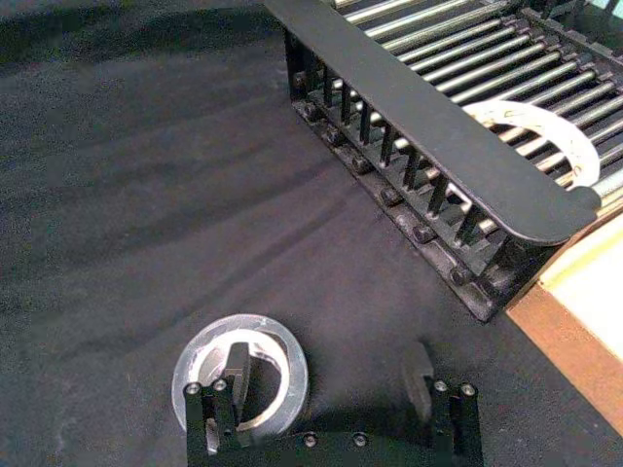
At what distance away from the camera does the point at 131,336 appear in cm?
20.6

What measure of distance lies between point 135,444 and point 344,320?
11.5 cm

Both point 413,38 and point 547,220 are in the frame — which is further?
point 413,38

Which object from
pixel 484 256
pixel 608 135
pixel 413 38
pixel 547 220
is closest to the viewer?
pixel 547 220

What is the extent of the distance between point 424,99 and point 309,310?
120mm

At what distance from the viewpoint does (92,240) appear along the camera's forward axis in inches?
9.58

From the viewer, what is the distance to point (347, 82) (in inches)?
7.11

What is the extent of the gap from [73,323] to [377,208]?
0.19 metres

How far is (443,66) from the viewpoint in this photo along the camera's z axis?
32.1cm

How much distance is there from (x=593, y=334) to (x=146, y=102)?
34.1cm

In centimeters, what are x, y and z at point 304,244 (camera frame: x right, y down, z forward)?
(-0.6, 0.3, 23.3)

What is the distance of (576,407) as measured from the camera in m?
0.17

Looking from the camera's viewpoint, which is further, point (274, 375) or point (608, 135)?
point (608, 135)

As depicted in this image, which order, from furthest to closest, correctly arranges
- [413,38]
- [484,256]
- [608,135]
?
[413,38]
[608,135]
[484,256]

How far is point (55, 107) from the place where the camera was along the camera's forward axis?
12.76 inches

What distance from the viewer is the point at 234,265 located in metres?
0.23

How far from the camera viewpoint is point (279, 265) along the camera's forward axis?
0.23m

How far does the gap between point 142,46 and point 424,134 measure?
0.34 meters

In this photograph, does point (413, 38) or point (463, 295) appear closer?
point (463, 295)

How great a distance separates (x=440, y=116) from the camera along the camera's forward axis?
0.531 ft

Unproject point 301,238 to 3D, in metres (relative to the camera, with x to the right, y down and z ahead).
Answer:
(-0.008, 0.000, 0.235)

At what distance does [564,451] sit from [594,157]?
16.5 centimetres

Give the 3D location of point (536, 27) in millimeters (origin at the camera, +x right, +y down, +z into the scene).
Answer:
(192, -183, 327)
